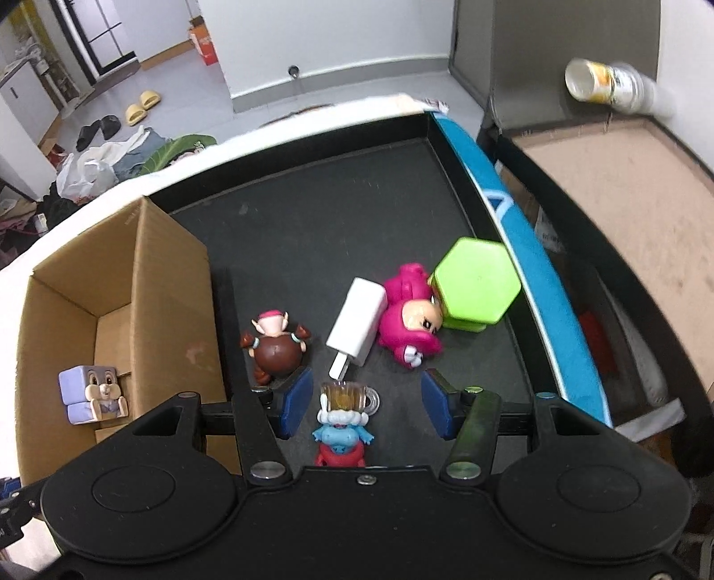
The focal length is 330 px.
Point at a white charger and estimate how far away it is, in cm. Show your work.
Pixel: (357, 321)
Endpoints: (333, 379), (375, 282)
Size in the image = √((375 − 333)² + (379 − 282)²) = 106 px
True size ≈ 6.6 cm
Distance = focal length × true size / size in the image = 330 × 6.6 / 106 = 20.5 cm
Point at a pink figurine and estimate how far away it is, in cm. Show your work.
Pixel: (408, 316)
Endpoints: (408, 367), (413, 263)
Size in the image = √((413 − 408)² + (367 − 263)²) = 104 px
True size ≈ 7.0 cm
Distance = focal length × true size / size in the image = 330 × 7.0 / 104 = 22.2 cm
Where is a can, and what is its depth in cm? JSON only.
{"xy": [612, 87], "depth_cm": 30.6}
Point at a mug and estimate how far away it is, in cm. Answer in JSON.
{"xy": [343, 399], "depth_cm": 19.9}
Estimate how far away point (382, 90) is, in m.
1.130
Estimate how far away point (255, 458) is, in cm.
6.0
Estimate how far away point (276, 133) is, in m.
0.336
